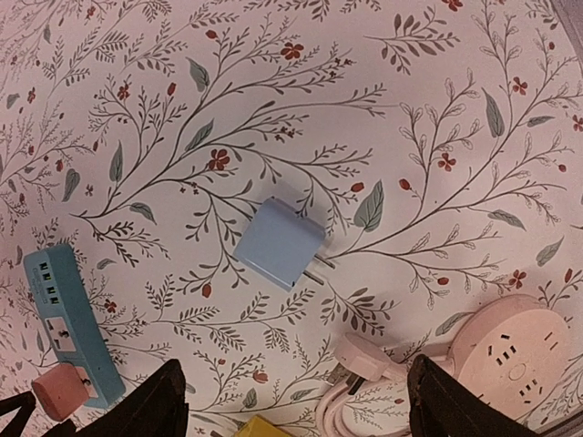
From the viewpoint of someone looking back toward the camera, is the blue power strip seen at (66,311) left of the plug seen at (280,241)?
No.

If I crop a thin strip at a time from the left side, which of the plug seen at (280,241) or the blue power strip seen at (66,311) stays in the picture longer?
The plug.

